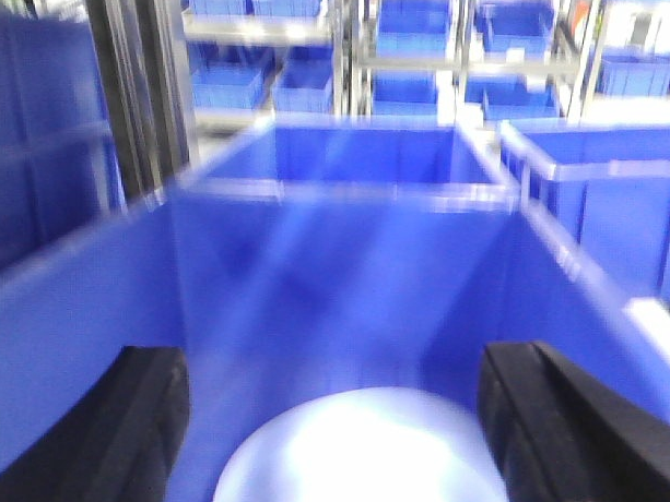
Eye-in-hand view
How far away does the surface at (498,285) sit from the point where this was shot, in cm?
49.0 centimeters

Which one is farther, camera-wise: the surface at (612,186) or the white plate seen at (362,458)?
The surface at (612,186)

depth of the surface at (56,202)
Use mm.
711 millimeters

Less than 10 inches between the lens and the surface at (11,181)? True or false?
False

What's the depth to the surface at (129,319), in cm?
42.2 centimeters

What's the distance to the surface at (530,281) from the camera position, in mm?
426 millimeters

